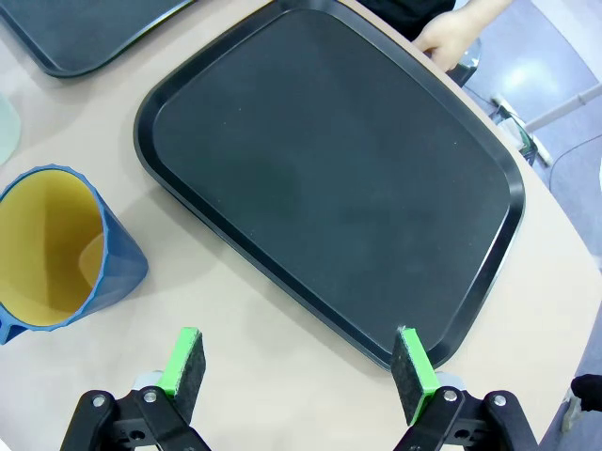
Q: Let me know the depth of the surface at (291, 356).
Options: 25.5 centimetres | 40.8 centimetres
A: 25.5 centimetres
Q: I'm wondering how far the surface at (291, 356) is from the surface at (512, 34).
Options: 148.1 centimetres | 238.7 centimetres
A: 238.7 centimetres
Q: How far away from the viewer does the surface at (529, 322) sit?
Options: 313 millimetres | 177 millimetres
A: 313 millimetres
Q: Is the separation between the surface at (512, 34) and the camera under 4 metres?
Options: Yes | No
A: Yes
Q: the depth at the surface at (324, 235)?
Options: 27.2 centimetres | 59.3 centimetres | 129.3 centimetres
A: 27.2 centimetres
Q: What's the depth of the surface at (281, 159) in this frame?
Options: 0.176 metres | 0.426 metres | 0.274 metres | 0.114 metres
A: 0.274 metres
